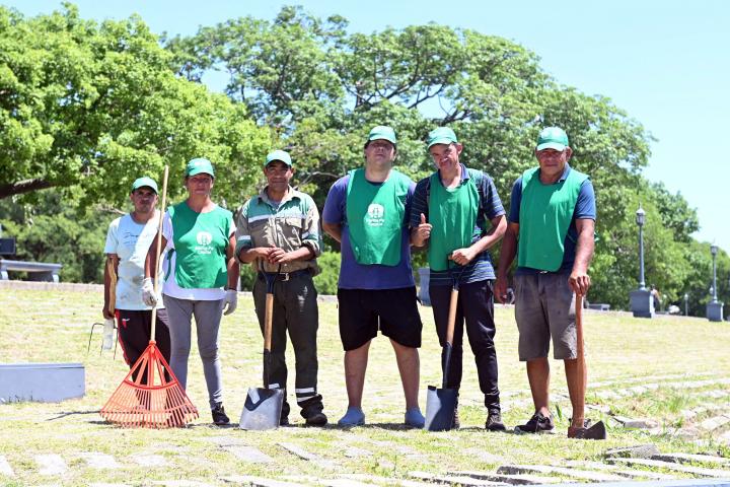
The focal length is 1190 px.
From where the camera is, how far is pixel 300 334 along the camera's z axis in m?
8.38

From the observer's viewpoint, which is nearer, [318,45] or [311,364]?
[311,364]

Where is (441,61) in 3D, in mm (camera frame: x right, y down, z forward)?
(2869, -6820, 44750)

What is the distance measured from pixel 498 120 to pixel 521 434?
35828 millimetres

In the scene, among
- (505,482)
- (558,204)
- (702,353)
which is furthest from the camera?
(702,353)

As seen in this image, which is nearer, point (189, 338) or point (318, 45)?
point (189, 338)

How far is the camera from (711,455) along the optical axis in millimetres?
6809

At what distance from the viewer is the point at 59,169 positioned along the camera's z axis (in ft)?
99.6

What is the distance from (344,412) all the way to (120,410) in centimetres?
224

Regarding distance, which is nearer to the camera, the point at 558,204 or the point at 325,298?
the point at 558,204

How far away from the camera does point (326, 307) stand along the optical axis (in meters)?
24.7

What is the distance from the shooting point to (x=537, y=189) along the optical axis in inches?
314

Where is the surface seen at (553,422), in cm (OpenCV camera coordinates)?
(128, 122, 811)

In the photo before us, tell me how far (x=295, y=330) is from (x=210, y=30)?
36.8 m

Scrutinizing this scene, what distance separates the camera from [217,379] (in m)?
8.65

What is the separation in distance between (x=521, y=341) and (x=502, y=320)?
18.1 meters

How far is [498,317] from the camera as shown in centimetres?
2683

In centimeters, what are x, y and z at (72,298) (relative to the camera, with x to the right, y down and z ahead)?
(-534, 101, 2178)

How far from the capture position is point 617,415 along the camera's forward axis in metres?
10.4

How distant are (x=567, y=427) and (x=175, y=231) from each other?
126 inches

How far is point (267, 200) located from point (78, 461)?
2751 millimetres

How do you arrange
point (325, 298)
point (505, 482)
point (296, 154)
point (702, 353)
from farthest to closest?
1. point (296, 154)
2. point (325, 298)
3. point (702, 353)
4. point (505, 482)

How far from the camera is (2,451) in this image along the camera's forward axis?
6.51m
